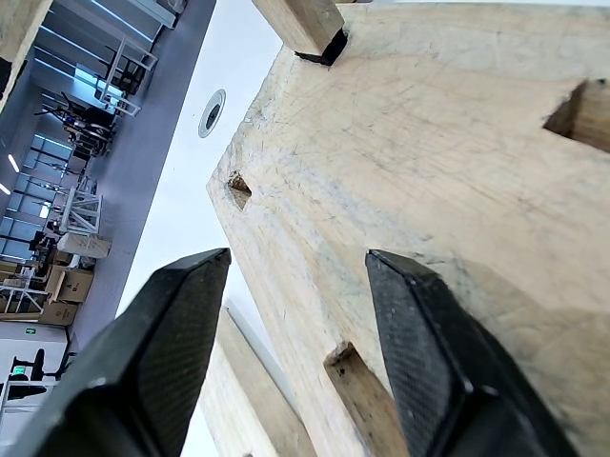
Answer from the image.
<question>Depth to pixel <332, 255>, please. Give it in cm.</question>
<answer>11.7 cm.</answer>
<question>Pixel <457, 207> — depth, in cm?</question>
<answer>9.0 cm.</answer>
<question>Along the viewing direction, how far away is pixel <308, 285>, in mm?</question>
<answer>121 mm.</answer>
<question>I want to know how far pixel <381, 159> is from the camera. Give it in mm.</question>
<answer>113 mm.</answer>
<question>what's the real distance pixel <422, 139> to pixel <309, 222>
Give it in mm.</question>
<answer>56 mm.</answer>
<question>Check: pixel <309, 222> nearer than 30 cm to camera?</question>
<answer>Yes.</answer>
